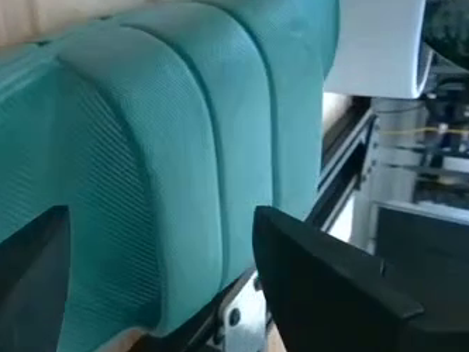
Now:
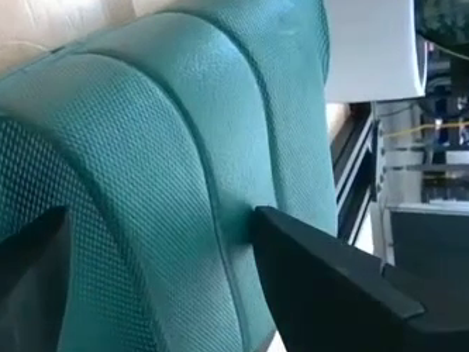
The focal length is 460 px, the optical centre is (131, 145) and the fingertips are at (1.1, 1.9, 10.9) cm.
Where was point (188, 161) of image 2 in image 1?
[203, 130]
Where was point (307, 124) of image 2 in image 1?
[305, 121]
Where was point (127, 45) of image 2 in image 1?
[163, 25]
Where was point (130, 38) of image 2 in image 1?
[165, 19]
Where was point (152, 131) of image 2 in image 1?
[180, 101]
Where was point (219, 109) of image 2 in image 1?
[233, 96]
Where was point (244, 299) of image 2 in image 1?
[231, 242]
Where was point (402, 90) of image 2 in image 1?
[400, 91]
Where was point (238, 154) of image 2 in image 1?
[244, 135]
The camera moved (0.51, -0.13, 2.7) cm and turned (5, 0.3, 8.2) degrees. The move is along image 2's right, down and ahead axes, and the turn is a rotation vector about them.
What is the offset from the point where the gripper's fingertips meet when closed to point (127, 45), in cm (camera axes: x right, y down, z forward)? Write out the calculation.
Match in image 1: (163, 25)
Lens distortion: small
Without the rotation = (163, 25) rotated by (-5, -0.3, -8.2) degrees = (146, 64)
Parallax in x = 146 - 127 = 19 px
Pixels from centre = 146 - 131 = 15 px
Depth = (focal length × move right - pixels from centre × move ahead) / parallax = (460 × 0.51 - 15 × 2.7) / 19 = (234.6 - 40.5) / 19 = 194.1 / 19 = 10.2 cm
Right of the camera = (x - centre x) × depth / focal length = (127 - 131) × 10.2 / 460 = -0.1 cm
Down from the camera = (y - centre y) × depth / focal length = (45 - 145) × 10.2 / 460 = -2.2 cm
Offset = (right, down, depth) - fingertips = (-0.1, -2.2, 10.2) - (1.1, 1.9, 10.9) = (-1.2, -4.1, -0.7) cm
Between the fingers? no
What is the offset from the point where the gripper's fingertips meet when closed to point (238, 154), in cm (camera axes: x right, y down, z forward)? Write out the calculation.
Match in image 1: (244, 135)
Lens distortion: small
Without the rotation = (244, 135) rotated by (-5, -0.3, -8.2) degrees = (242, 159)
Parallax in y = 159 - 154 = 5 px, too small to triangulate
Depth ≈ 11.5 cm
Right of the camera = (x - centre x) × depth / focal length = (238 - 131) × 11.5 / 460 = 2.7 cm
Down from the camera = (y - centre y) × depth / focal length = (154 - 145) × 11.5 / 460 = 0.2 cm
Offset = (right, down, depth) - fingertips = (2.7, 0.2, 11.5) - (1.1, 1.9, 10.9) = (1.6, -1.7, 0.6) cm
Between the fingers? maybe
